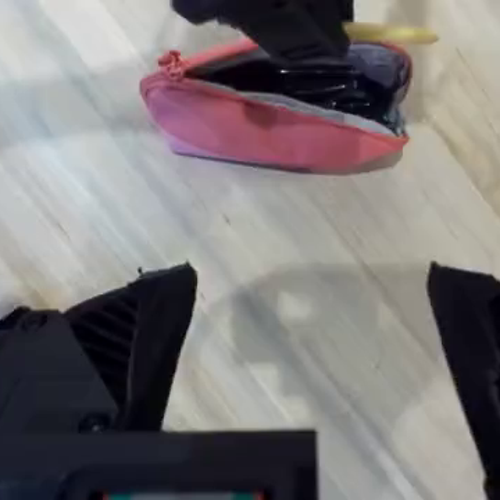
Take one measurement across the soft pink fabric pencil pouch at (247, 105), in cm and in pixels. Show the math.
Physical size ≈ 21.7 cm
Edges: (146, 103), (397, 109)
Apparent size = √((397 − 146)² + (109 − 103)²) = 251 px
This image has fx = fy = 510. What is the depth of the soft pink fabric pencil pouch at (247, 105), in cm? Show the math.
Depth = focal length × physical size / apparent size = 510 × 21.7 / 251 = 44.1 cm
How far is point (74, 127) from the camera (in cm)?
47.6
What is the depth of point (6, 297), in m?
0.47
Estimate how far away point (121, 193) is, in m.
0.48
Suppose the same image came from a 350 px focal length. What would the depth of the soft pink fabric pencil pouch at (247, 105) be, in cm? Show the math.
Depth = focal length × physical size / apparent size = 350 × 21.7 / 251 = 30.3 cm
